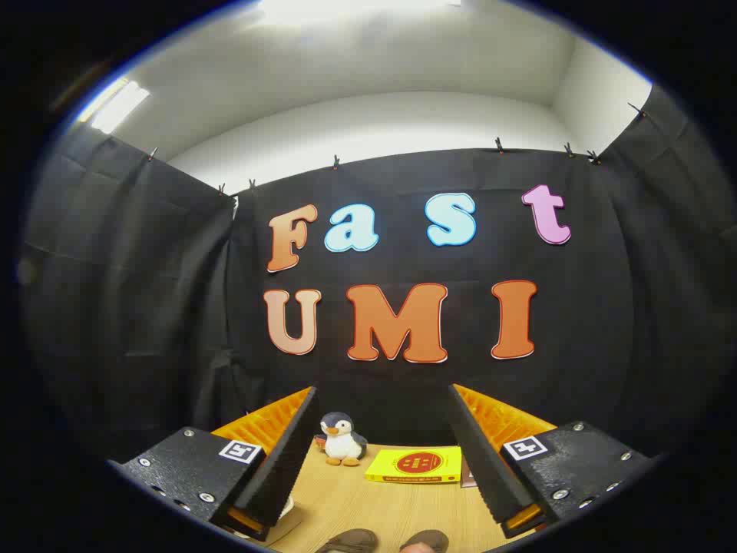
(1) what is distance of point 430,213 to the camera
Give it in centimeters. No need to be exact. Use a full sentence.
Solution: The camera is separated from point 430,213 by 95 cm.
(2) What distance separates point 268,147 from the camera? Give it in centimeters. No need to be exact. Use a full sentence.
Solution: The distance between the lens and point 268,147 is 157 cm.
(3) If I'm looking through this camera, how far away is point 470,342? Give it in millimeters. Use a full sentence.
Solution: Point 470,342 appears at a camera distance of 791 mm.
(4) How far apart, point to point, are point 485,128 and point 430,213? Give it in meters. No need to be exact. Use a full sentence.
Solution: Point 485,128 and point 430,213 sit about 0.94 m from each other.
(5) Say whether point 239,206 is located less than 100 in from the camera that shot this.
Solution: Yes.
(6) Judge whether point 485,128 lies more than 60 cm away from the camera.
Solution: Yes.
